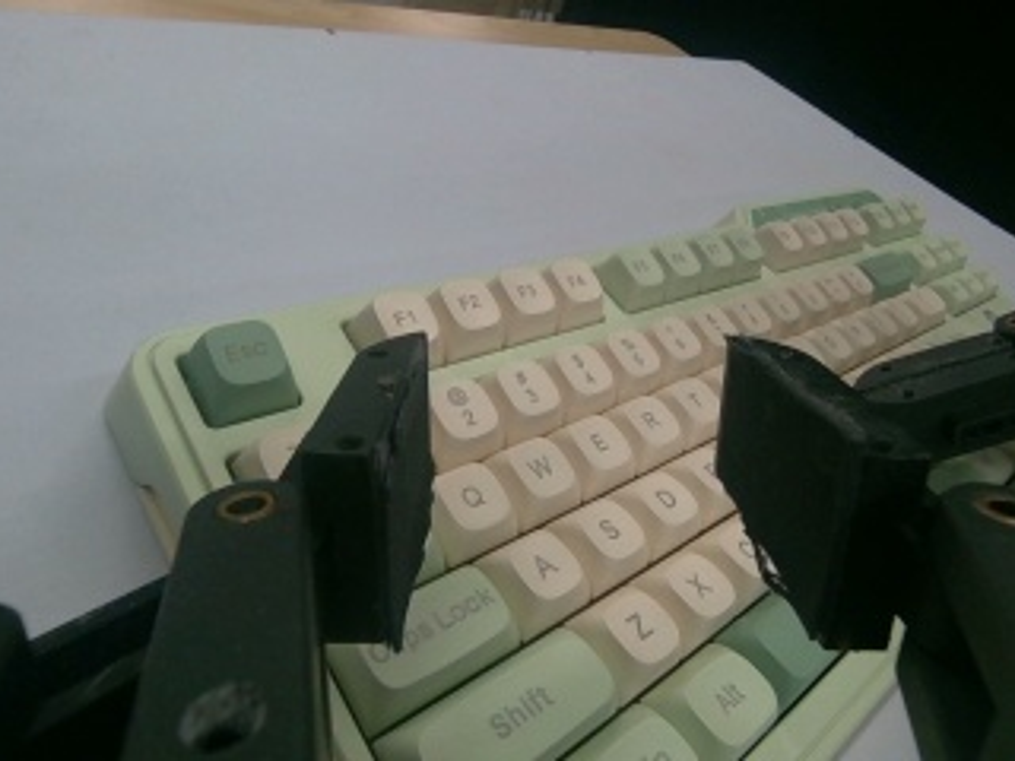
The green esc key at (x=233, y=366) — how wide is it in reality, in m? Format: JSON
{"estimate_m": 0.019}

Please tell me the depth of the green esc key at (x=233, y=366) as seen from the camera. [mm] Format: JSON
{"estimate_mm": 134}

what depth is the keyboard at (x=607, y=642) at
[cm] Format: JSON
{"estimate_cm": 12.5}

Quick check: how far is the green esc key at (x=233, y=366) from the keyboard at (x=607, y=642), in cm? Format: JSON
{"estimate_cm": 8.8}

